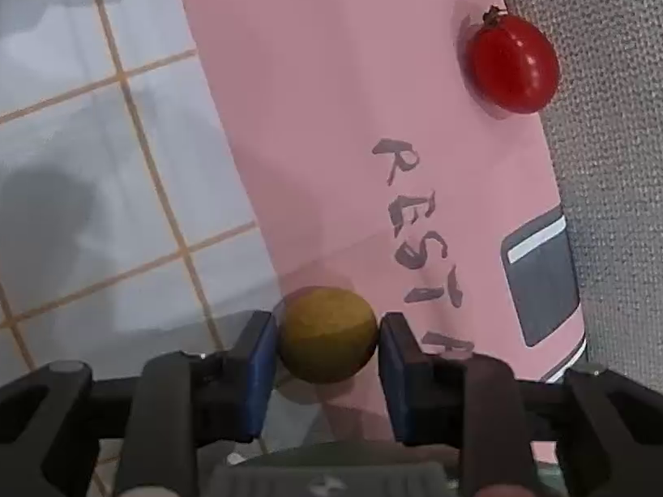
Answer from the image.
1. If I put my fingers on the left side of the small round brown fruit at pixel (327, 333), from the camera's view, are they between the small round brown fruit at pixel (327, 333) and the red cherry tomato at pixel (513, 64)?
No
2. If the robot visits the red cherry tomato at pixel (513, 64) first and then the small round brown fruit at pixel (327, 333), which way does it travel between them, left or right?
Left
